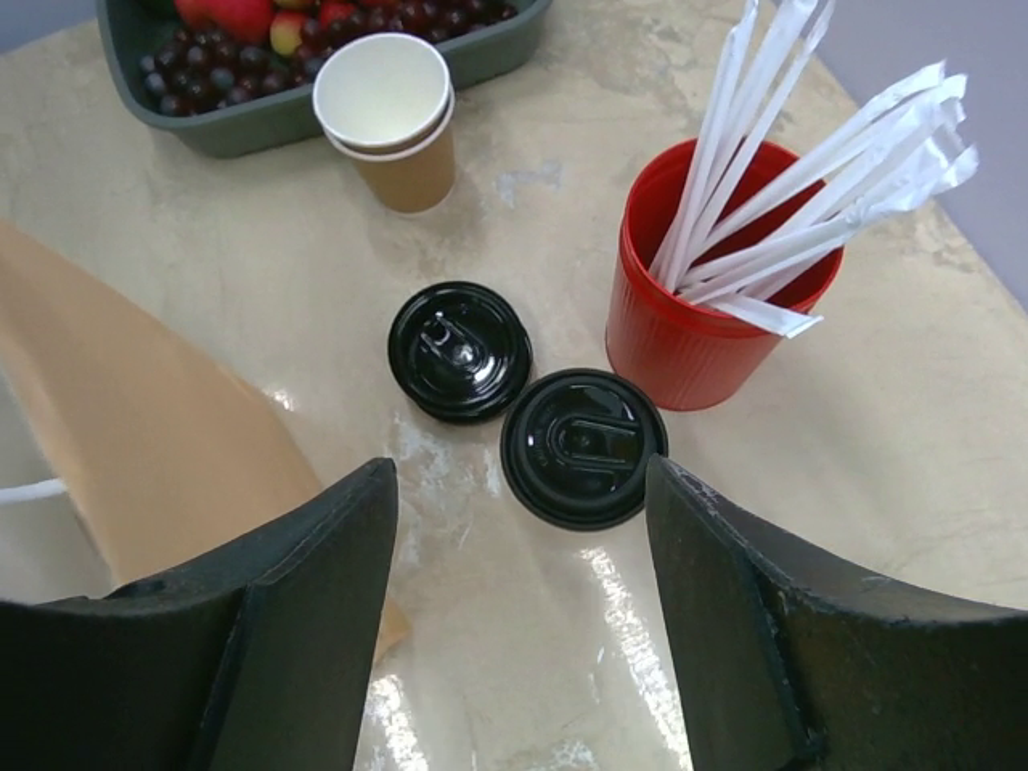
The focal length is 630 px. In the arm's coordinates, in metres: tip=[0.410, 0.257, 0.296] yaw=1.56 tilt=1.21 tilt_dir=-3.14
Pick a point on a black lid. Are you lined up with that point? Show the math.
Black lid: pixel (583, 432)
Going straight down, the gripper lands at: (539, 563)
Gap right in the picture: about 0.025 m
Gap up in the picture: about 0.057 m
Picture right, in the arm's axes = (cos(yaw), sin(yaw)) = (cos(1.56), sin(1.56)) = (0.011, 1.000)
Picture up, in the arm's axes = (-sin(yaw), cos(yaw)) = (-1.000, 0.011)
Move = gap right * picture right + gap up * picture up = 0.025 * (0.011, 1.000) + 0.057 * (-1.000, 0.011) = (-0.057, 0.026) m
Goal = tip + move = (0.410, 0.257) + (-0.057, 0.026) = (0.353, 0.283) m
Length of the move = sqrt((-0.057)^2 + 0.026^2) = 0.063 m
Lined up (within 0.02 m)? 0.063 >= 0.02, so no
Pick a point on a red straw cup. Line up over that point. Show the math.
Red straw cup: pixel (691, 354)
Going straight down, the gripper lands at: (539, 563)
Gap right in the picture: about 0.084 m
Gap up in the picture: about 0.100 m
Picture right, in the arm's axes = (cos(yaw), sin(yaw)) = (cos(1.56), sin(1.56)) = (0.011, 1.000)
Picture up, in the arm's axes = (-sin(yaw), cos(yaw)) = (-1.000, 0.011)
Move = gap right * picture right + gap up * picture up = 0.084 * (0.011, 1.000) + 0.100 * (-1.000, 0.011) = (-0.099, 0.085) m
Goal = tip + move = (0.410, 0.257) + (-0.099, 0.085) = (0.311, 0.342) m
Length of the move = sqrt((-0.099)^2 + 0.085^2) = 0.130 m
Lined up before the move (within 0.02 m)? 0.130 >= 0.02, so no
